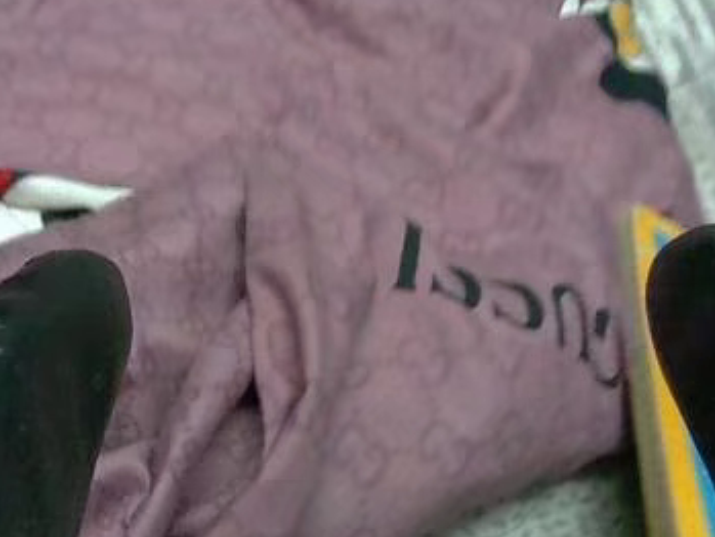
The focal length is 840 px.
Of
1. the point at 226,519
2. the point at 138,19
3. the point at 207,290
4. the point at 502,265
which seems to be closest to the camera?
the point at 226,519

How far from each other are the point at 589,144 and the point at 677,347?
0.297 metres

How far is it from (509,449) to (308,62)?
209 millimetres

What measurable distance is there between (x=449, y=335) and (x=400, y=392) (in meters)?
0.026

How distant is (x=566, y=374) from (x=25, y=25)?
0.254 meters

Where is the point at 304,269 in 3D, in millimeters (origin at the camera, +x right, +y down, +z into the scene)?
(-15, 0, 232)

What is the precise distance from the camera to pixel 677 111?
47.0cm

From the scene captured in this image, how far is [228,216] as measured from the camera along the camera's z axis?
0.238 m

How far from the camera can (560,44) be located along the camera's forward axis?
42.3cm

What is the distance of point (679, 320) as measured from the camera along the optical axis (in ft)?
0.315

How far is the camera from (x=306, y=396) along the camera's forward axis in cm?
20.6

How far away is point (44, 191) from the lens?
275 mm

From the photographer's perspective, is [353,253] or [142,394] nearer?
[142,394]

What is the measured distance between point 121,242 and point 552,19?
0.992 ft

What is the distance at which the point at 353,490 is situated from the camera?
0.681 ft

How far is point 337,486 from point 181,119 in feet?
0.575

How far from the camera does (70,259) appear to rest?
9.5cm

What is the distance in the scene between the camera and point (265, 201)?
24.7cm

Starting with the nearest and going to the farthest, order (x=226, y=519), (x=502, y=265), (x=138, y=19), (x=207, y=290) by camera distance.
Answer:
(x=226, y=519), (x=207, y=290), (x=502, y=265), (x=138, y=19)

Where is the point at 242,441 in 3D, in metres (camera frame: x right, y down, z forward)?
(-0.027, 0.041, 0.197)

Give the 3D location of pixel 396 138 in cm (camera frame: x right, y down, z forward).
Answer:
(1.4, -4.7, 29.6)

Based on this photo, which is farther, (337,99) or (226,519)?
(337,99)
